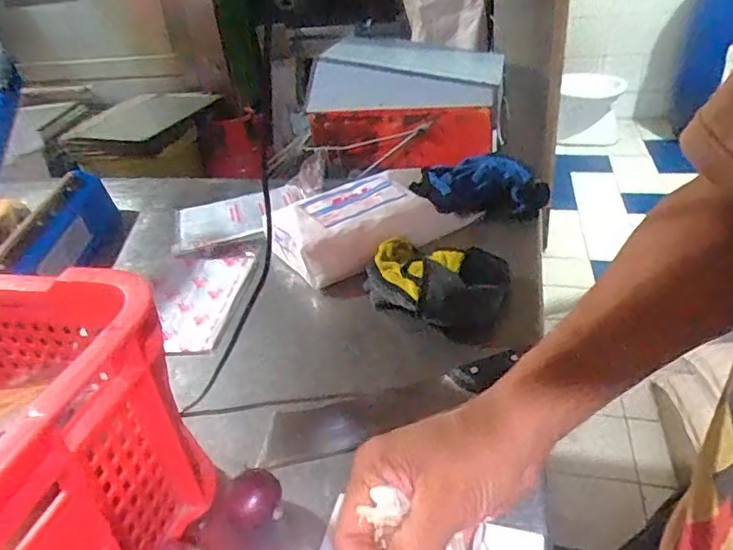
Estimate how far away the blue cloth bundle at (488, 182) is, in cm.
83.7
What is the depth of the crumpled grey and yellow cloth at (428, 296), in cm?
63.8
